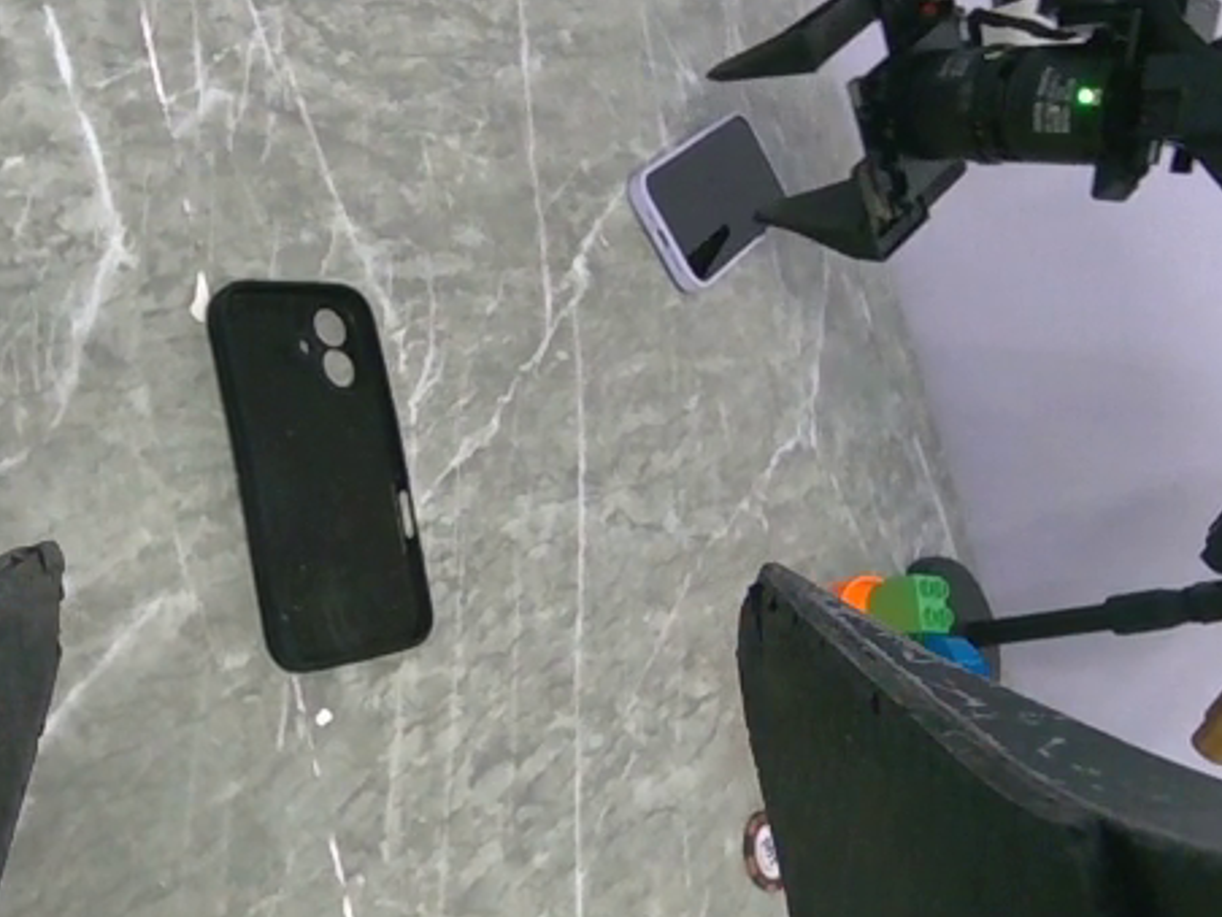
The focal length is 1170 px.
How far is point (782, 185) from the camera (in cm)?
78.3
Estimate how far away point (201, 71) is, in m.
0.47
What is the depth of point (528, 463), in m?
0.55
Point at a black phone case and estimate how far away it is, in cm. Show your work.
Location: (309, 428)
Edges: (285, 284), (356, 662)
Size in pixels = √((356 - 285)² + (662 - 284)²) = 385 px
Actual size ≈ 15.3 cm
Depth = focal length · actual size / size in pixels = 1170 · 15.3 / 385 = 46.5 cm
